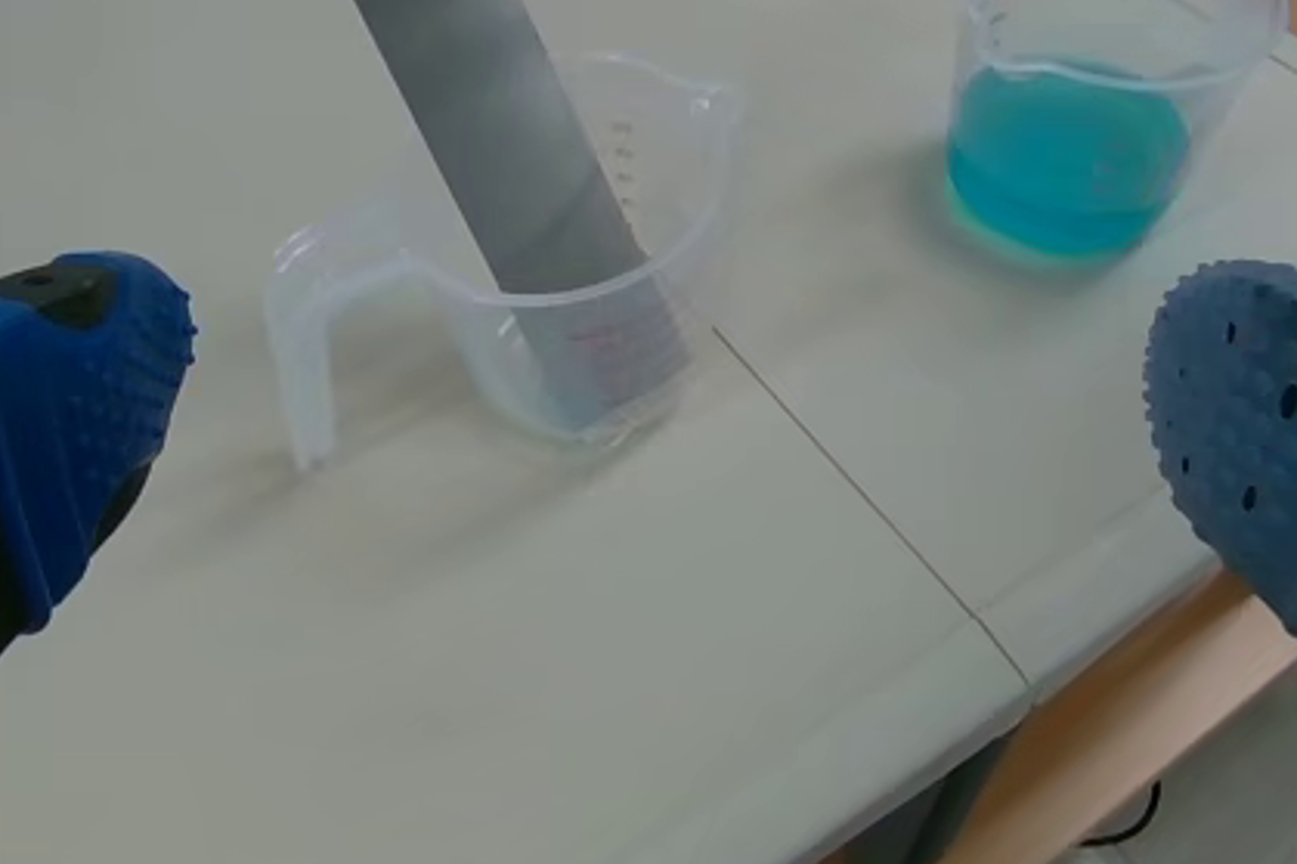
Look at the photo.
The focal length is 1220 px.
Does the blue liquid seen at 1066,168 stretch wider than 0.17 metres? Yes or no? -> No.
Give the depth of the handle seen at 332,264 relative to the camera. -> ~0.331 metres.
